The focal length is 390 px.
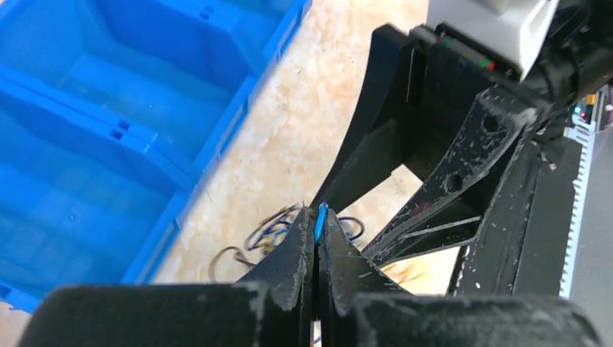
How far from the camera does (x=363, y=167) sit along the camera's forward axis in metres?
0.22

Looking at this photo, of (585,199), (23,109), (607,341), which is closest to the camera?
(23,109)

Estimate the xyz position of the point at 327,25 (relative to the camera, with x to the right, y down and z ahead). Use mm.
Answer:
(30, -212, 550)

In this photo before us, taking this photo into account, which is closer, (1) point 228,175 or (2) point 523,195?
(1) point 228,175

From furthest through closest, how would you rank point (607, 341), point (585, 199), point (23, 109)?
point (585, 199), point (607, 341), point (23, 109)

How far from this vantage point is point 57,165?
16.98 inches

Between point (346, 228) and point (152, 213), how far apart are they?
214 mm

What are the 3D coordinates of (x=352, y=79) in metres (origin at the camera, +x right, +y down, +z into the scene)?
(0.063, -0.127, 0.521)

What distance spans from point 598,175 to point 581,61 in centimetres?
40.7

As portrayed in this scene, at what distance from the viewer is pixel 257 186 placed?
1.481 feet

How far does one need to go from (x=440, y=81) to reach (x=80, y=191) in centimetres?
39.7

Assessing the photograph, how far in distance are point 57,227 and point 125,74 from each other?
19.7 centimetres

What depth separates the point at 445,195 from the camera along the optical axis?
17.8cm

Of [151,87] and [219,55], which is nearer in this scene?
[219,55]

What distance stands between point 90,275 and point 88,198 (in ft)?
0.27

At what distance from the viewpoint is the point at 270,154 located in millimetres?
467

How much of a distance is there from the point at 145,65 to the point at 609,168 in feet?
2.07

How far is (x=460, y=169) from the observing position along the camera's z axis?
172 millimetres

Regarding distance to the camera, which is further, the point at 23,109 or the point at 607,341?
the point at 607,341

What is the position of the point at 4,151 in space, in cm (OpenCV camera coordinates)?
(-32.9, -2.5, 42.7)

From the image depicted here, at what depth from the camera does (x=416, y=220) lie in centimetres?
19.2

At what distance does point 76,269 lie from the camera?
1.295 feet

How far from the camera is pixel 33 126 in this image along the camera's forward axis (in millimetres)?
410
